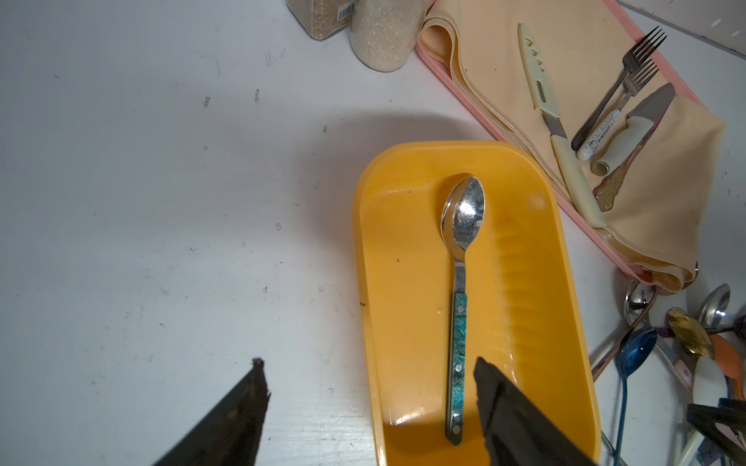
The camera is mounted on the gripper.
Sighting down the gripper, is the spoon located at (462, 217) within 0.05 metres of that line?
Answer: no
